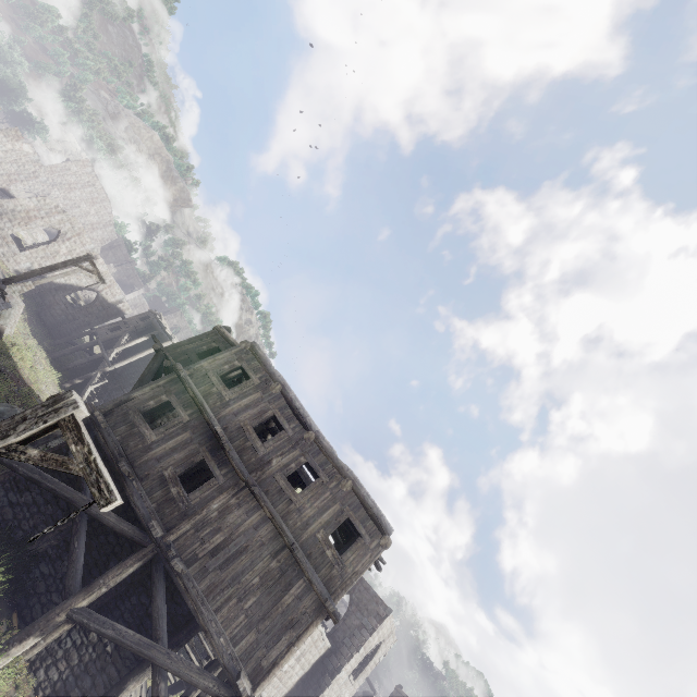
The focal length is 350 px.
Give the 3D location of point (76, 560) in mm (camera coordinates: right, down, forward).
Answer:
(-7395, 5765, 9484)

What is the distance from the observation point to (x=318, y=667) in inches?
907

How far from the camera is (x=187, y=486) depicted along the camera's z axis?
17.0 m

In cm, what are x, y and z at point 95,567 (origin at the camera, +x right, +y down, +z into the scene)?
(-806, 699, 1109)

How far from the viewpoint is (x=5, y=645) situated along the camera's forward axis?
8.30 m

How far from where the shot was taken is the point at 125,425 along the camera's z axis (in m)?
11.3

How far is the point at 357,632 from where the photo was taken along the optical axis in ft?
79.6

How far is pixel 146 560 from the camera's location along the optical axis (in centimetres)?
985

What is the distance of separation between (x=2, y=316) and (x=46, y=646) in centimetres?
1885

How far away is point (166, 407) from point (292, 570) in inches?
310

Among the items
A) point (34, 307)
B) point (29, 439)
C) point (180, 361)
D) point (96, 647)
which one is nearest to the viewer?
point (29, 439)

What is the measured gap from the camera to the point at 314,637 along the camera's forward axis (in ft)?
69.8

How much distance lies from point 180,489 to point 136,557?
1.94 metres

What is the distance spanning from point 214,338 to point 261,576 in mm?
9961

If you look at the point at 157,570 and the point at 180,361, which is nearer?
the point at 157,570

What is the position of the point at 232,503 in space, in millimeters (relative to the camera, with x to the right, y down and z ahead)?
(-3700, 4951, 11117)

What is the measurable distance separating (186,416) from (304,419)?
4075 millimetres

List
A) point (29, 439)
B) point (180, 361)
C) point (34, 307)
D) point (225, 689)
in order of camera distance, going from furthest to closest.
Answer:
point (34, 307)
point (180, 361)
point (225, 689)
point (29, 439)

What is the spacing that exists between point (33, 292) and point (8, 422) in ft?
136

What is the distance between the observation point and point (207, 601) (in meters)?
9.80

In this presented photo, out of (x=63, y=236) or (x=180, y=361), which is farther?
(x=63, y=236)

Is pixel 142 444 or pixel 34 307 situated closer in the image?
pixel 142 444

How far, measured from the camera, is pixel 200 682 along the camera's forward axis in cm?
898
